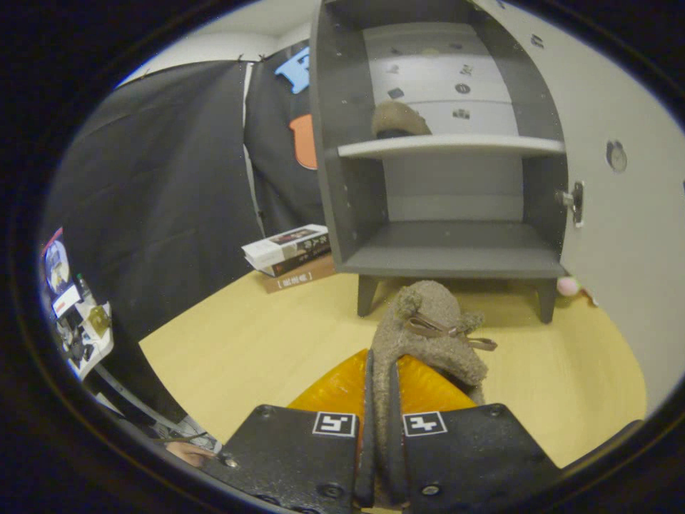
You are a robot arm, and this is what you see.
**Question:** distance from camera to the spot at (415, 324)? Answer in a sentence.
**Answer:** From the lens, the spot at (415, 324) is about 14.0 centimeters away.

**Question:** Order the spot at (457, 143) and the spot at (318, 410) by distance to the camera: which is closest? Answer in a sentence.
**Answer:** Of the spot at (457, 143) and the spot at (318, 410), the shallower in depth is the spot at (318, 410).

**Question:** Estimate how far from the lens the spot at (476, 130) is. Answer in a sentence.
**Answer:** Measured from the camera, the spot at (476, 130) is 40.5 centimeters away.

